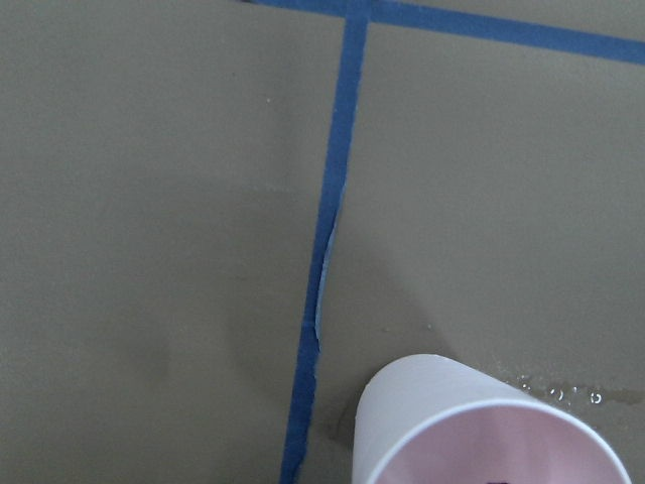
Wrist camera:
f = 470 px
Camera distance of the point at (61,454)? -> 0.200 m
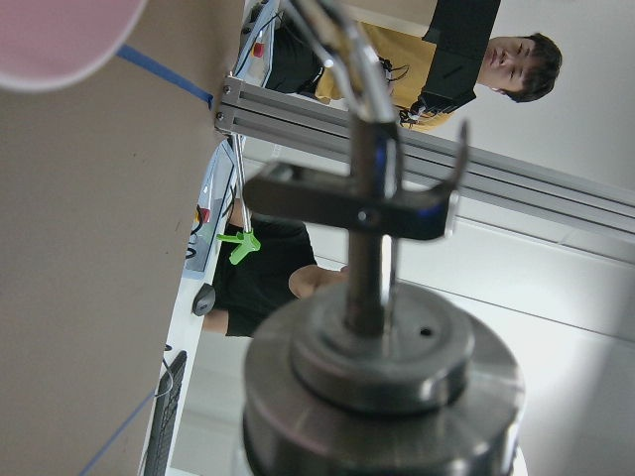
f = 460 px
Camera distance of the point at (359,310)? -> 0.142 m
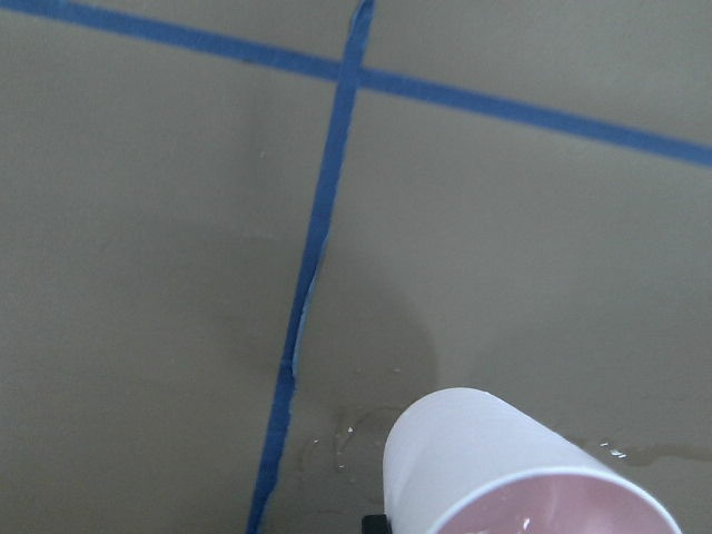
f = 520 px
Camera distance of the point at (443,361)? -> 0.268 m
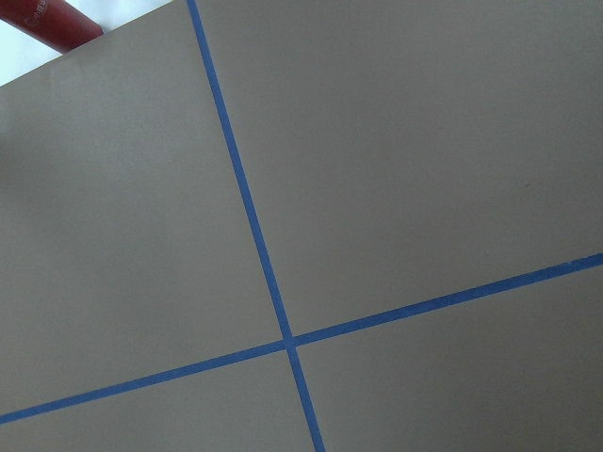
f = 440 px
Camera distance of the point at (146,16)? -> 0.502 m
